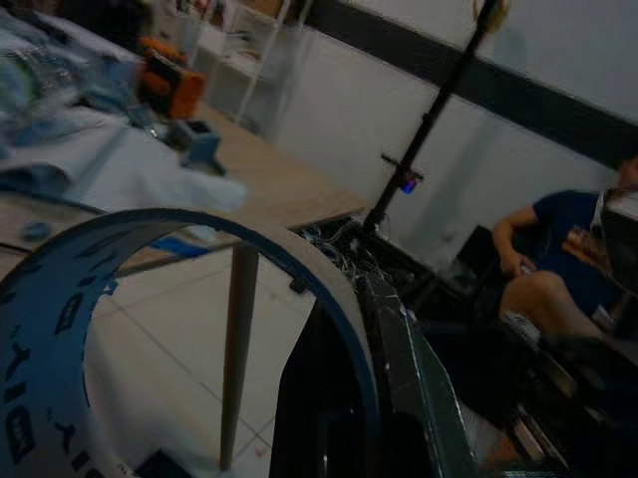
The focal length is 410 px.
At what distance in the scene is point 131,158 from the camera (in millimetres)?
438

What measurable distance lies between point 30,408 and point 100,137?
0.413 metres

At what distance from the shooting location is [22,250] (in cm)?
28.1

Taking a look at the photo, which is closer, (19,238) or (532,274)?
(19,238)

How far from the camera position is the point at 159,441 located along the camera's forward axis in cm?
91.4

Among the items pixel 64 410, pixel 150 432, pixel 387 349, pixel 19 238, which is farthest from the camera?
pixel 150 432

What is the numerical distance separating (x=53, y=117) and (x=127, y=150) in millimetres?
75

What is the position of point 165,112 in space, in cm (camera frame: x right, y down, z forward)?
(-25.6, -20.1, 65.4)

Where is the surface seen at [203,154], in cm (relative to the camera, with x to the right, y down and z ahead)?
(-16.4, -11.1, 55.1)

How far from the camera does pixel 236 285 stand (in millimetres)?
715

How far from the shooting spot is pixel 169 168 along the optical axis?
0.462m

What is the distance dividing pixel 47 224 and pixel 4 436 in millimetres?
279

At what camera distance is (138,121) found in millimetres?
544

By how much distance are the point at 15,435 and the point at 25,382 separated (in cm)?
1.0

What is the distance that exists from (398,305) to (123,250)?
60 mm

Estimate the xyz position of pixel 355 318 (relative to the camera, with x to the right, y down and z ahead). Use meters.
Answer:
(0.005, 0.014, 0.072)

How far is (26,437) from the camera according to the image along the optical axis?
0.086 meters

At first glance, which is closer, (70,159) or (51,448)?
(51,448)

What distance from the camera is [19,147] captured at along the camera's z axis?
0.366m

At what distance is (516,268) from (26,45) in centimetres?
137.6

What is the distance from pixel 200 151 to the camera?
547 mm

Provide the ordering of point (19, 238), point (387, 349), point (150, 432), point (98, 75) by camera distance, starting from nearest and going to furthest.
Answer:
point (387, 349)
point (19, 238)
point (98, 75)
point (150, 432)

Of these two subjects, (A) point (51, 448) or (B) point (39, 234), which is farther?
(B) point (39, 234)
